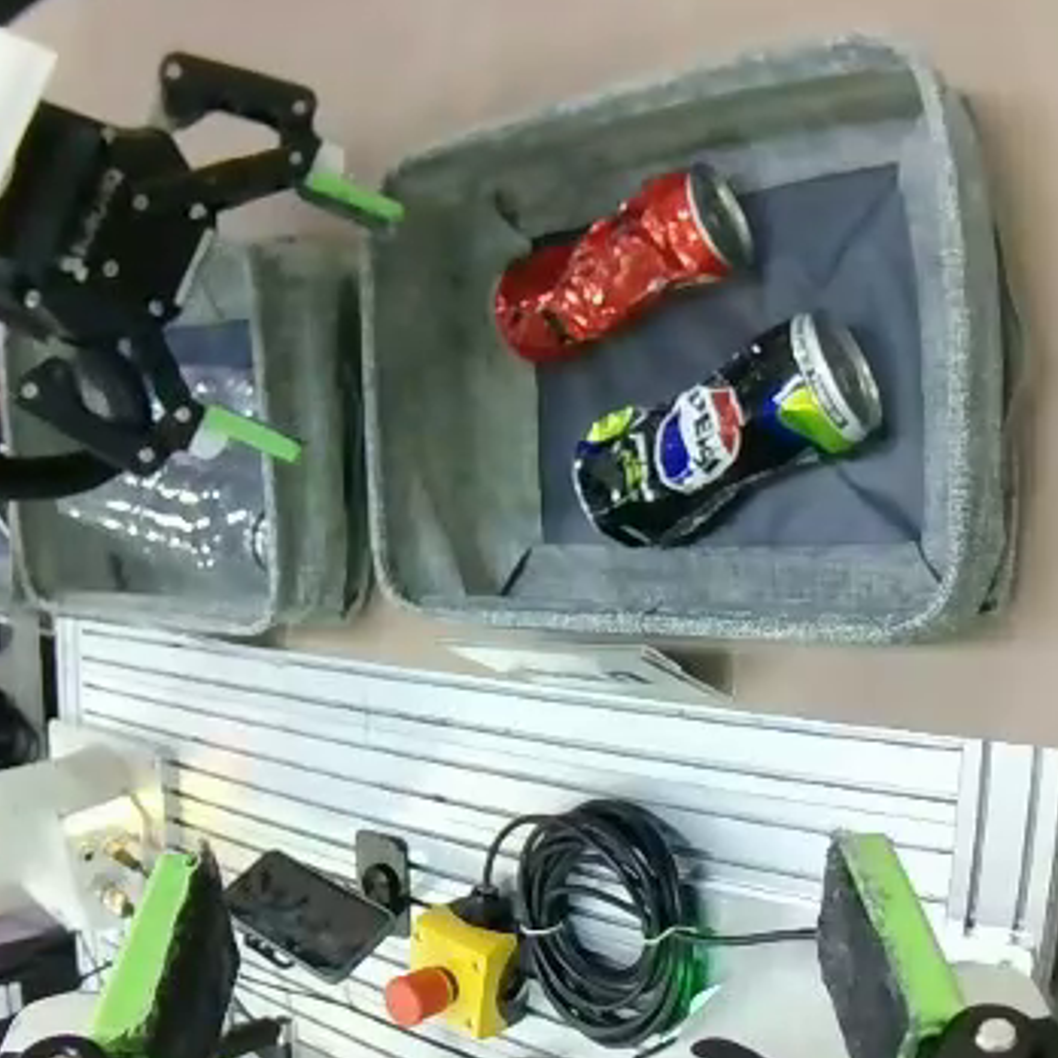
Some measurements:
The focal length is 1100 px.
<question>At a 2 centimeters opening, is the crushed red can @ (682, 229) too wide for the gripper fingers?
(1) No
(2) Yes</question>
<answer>2</answer>
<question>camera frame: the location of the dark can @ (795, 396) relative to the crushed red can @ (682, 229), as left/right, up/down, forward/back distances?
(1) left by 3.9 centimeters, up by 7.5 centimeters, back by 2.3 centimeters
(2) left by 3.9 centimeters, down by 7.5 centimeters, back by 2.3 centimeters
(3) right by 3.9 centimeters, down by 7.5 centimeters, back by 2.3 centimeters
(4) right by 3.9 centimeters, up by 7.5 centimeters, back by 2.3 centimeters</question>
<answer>3</answer>
